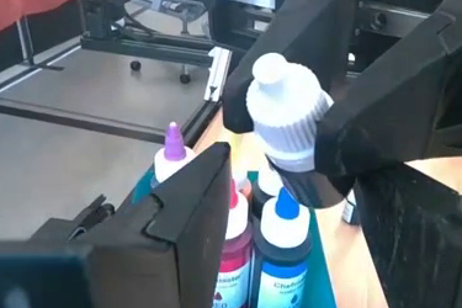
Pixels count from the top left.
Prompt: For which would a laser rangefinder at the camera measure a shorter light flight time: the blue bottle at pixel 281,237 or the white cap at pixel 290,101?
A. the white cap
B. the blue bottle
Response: A

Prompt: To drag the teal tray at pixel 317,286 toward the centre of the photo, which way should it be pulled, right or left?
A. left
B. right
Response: A

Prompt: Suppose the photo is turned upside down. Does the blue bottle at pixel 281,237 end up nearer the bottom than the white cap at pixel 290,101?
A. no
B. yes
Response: A

